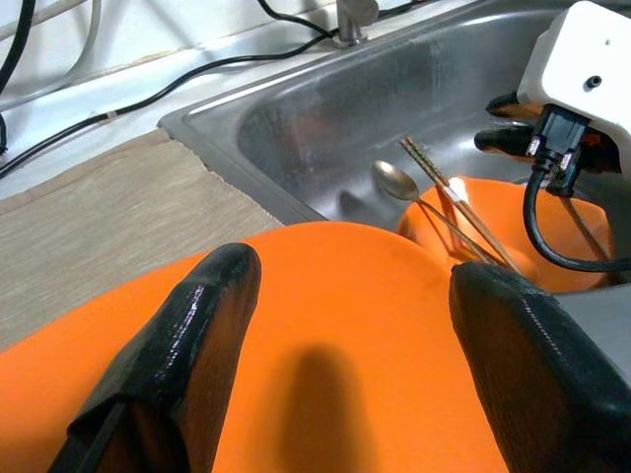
measured depth of the spot at (x=364, y=81):
0.47 m
the spot at (x=202, y=164) camera range:
0.30 m
far object the spot at (x=236, y=113) vs the spot at (x=389, y=390):
the spot at (x=236, y=113)
estimated depth of the spot at (x=115, y=189):
0.29 m
camera-nearest of the spot at (x=179, y=458) and the spot at (x=160, y=63):
the spot at (x=179, y=458)
